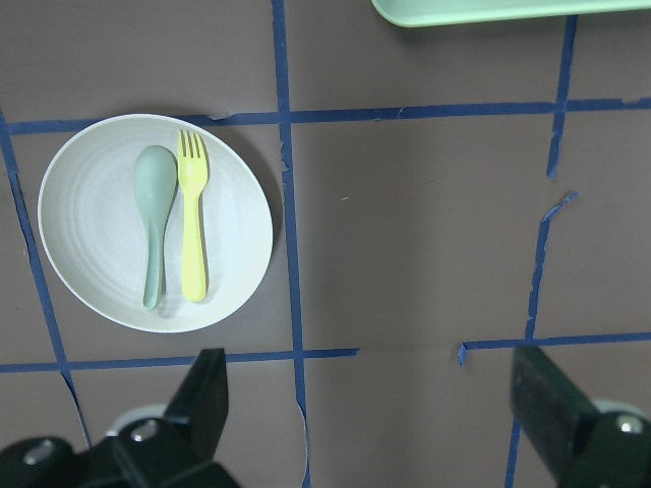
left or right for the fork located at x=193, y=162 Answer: Confirmed: left.
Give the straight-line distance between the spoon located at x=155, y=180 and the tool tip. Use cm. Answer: I'd put it at 31.5 cm.
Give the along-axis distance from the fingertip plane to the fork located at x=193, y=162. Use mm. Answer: I'd say 256 mm.
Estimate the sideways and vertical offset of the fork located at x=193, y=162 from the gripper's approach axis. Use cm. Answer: The alignment correction needed for the fork located at x=193, y=162 in the gripper frame is 13.6 cm left and 5.5 cm up.
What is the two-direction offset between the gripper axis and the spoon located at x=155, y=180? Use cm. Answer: Move the gripper 17.2 cm left and 3.9 cm up.
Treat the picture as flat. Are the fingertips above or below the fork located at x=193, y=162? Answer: The fingertips appear below the fork located at x=193, y=162 in the picture.
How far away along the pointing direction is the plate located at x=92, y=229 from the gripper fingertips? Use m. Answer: It's 0.273 m.
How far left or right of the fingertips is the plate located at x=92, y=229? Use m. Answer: 0.238 m left or so.
